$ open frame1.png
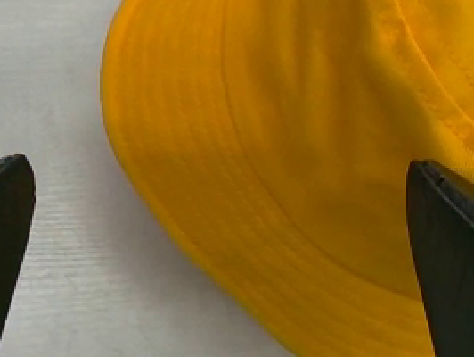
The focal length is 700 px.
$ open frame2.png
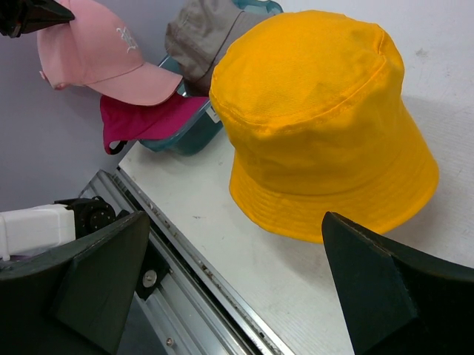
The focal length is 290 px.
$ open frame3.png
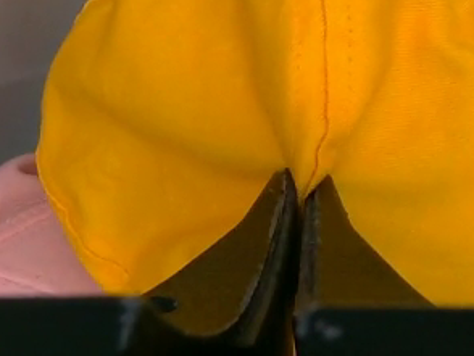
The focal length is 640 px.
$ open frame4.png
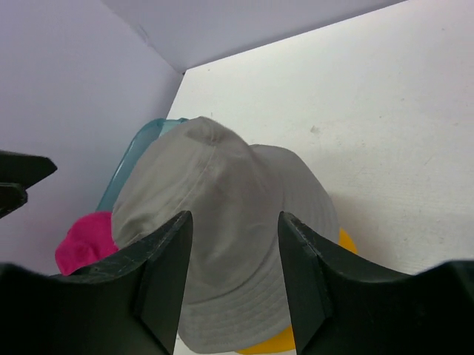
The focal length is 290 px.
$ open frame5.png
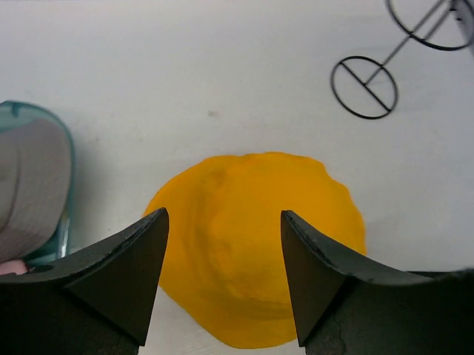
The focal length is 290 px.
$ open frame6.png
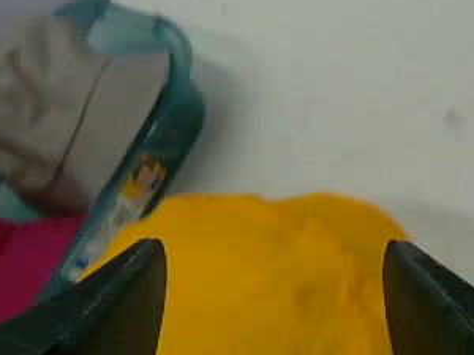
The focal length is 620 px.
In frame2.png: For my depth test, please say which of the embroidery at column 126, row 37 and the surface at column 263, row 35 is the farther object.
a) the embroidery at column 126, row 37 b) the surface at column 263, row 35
a)
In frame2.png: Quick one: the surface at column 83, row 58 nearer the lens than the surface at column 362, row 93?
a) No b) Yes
a)
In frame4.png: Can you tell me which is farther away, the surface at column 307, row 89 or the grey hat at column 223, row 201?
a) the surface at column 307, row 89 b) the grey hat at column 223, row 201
a)
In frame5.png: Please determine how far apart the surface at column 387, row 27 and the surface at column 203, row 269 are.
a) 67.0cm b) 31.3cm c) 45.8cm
a)
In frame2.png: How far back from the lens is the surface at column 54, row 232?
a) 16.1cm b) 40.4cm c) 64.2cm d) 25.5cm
b)
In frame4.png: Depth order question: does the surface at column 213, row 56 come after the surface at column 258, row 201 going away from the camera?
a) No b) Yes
b)
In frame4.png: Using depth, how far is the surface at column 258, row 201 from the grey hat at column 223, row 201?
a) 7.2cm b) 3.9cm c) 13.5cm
b)
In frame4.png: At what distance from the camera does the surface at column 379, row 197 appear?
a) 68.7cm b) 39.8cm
b)
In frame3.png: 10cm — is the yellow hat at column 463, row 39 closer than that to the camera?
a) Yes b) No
b)
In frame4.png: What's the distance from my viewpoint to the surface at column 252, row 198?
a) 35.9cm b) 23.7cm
b)
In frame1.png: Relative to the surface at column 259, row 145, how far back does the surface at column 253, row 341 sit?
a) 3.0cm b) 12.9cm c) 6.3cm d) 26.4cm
b)
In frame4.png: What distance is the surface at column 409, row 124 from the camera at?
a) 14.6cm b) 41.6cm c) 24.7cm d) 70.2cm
b)
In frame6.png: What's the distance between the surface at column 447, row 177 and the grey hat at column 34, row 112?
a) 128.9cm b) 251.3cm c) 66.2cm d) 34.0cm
d)
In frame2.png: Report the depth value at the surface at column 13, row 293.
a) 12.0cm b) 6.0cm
b)
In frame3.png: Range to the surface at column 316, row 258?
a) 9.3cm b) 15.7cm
a)
